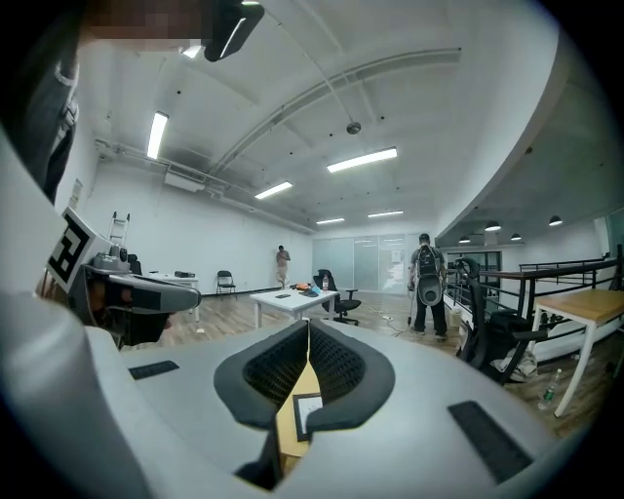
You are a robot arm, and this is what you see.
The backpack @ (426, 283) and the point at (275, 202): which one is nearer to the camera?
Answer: the backpack @ (426, 283)
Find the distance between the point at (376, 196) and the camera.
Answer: 5.26 m
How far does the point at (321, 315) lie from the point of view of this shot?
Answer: 3.11 m
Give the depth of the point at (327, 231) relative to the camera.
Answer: 7.25 m
